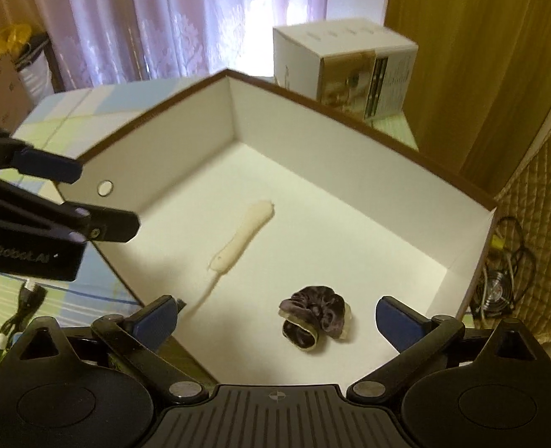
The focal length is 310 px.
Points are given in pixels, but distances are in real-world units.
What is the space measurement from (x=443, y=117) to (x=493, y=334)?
0.690 metres

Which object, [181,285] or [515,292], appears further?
[515,292]

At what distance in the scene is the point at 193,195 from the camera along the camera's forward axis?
1.277 feet

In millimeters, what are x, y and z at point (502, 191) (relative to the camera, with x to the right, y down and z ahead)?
(609, -87, 676)

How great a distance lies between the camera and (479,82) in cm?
52.8

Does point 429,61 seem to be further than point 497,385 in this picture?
Yes

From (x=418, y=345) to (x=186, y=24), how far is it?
152.0 centimetres

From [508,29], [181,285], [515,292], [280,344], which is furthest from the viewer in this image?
[515,292]

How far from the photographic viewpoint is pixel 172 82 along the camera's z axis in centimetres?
57.1

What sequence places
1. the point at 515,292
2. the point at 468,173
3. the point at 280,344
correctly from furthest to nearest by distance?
1. the point at 468,173
2. the point at 515,292
3. the point at 280,344

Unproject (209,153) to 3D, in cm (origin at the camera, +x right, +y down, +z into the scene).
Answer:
(-9.2, -9.8, 42.5)

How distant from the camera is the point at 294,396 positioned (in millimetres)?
56

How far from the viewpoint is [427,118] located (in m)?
0.625

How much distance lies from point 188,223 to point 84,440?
33.7 centimetres

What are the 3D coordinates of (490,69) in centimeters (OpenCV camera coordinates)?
(46.2, -33.3, 49.4)

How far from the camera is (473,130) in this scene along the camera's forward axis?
63.5 cm

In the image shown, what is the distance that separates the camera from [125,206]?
35.2 centimetres

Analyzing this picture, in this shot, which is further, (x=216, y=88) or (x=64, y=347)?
(x=216, y=88)

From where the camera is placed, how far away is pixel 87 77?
131.4cm

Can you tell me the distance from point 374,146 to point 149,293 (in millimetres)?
275

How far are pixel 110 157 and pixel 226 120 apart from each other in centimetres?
17.3

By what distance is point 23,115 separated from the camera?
1007mm

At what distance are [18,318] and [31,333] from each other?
326mm
